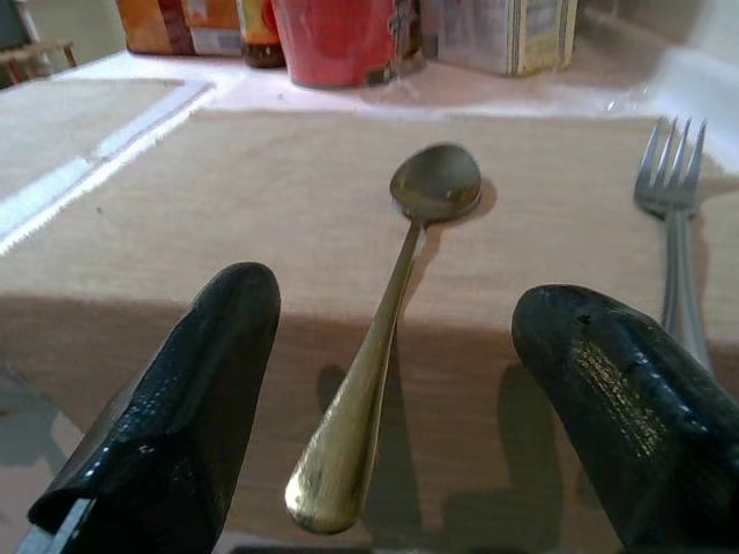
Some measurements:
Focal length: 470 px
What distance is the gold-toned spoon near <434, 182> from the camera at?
0.218 m.

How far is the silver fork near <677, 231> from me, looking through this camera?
0.185 m.

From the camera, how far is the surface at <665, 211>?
0.203 m.

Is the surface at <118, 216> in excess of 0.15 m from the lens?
Yes.

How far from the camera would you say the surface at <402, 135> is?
0.301 m.

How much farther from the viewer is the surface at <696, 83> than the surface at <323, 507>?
0.219 m.

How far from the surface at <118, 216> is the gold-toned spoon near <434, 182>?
0.150 m.

